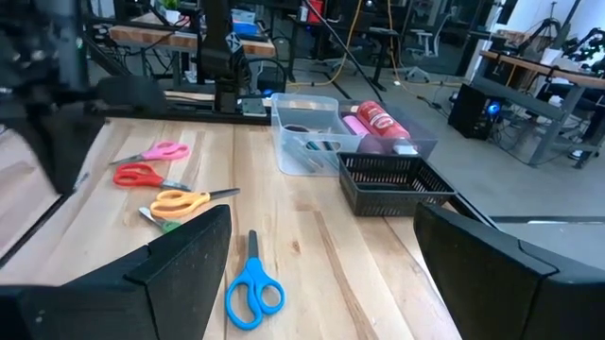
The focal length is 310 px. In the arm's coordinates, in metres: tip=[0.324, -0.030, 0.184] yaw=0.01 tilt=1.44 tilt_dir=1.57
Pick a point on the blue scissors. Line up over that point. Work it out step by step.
Blue scissors: pixel (252, 278)
Going straight down, the gripper lands: below the image
Error right in the image ≈ -0.042 m
Error up in the image ≈ 0.138 m
Image right, in the arm's axes = (cos(yaw), sin(yaw)) = (cos(0.01), sin(0.01)) = (1.000, 0.010)
Image up, in the arm's axes = (-sin(yaw), cos(yaw)) = (-0.010, 1.000)
Move = error right * image right + error up * image up = -0.042 * (1.000, 0.010) + 0.138 * (-0.010, 1.000) = (-0.043, 0.138) m
Goal = tip + move = (0.324, -0.030) + (-0.043, 0.138) = (0.281, 0.108) m
Distance to move = sqrt((-0.043)^2 + 0.138^2) = 0.145 m
Lined up already (within 0.02 m)? 0.145 >= 0.02, so no
